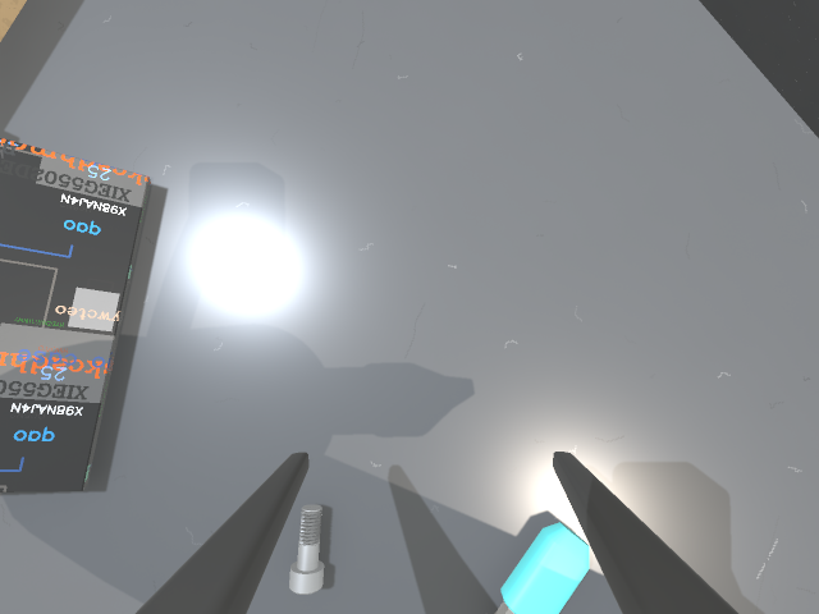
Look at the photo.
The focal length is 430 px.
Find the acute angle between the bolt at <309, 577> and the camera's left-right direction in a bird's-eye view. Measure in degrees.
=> 87 degrees.
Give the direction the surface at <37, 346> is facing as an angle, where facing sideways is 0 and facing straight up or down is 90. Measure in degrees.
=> 62 degrees.
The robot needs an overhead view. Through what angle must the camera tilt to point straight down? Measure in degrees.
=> 8 degrees.
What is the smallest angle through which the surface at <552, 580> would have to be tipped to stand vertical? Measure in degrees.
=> 90 degrees.
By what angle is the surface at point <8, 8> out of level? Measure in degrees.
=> 90 degrees.
